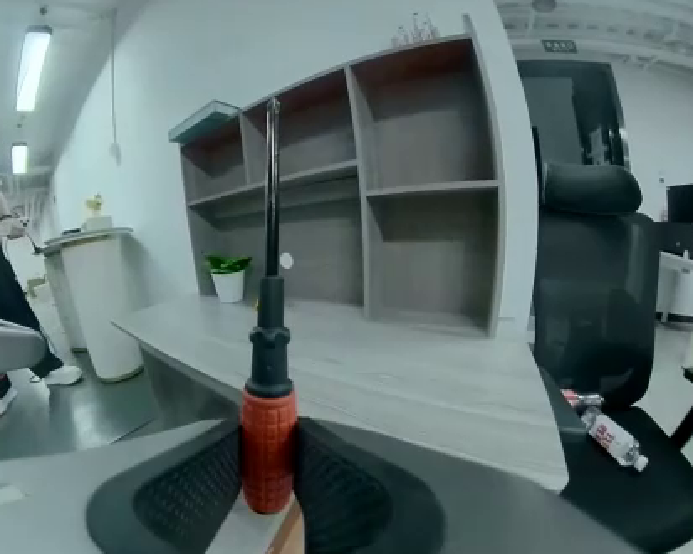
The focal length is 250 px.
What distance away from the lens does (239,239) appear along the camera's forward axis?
827 millimetres

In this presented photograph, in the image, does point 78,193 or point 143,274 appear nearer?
point 143,274

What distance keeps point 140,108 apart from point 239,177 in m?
0.905

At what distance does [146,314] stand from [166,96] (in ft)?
3.257

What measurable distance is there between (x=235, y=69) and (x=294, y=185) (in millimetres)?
507

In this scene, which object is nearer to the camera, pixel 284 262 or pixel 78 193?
pixel 284 262

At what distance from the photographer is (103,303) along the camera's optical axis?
0.805 meters

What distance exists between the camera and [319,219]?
695mm

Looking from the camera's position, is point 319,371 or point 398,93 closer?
point 319,371

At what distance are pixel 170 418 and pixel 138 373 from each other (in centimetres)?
51.5

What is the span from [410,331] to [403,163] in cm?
37.0

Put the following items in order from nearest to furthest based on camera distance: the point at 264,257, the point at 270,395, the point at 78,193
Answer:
the point at 270,395 → the point at 264,257 → the point at 78,193

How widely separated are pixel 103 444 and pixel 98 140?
2.081 meters

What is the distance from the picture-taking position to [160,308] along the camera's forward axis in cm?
66.8

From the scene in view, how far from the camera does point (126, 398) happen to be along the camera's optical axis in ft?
2.414

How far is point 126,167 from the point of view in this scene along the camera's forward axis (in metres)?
1.069

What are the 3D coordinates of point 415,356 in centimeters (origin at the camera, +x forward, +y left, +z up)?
(41.0, -11.4, -12.6)

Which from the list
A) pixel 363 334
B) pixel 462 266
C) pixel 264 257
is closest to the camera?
pixel 363 334

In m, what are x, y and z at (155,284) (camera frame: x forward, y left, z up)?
(1.164, 1.068, -0.029)

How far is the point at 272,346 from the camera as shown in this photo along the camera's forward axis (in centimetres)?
9.3

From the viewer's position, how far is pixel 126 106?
3.163 ft

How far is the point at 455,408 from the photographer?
11.19 inches

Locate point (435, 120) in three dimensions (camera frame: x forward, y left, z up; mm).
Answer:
(532, -210, 341)
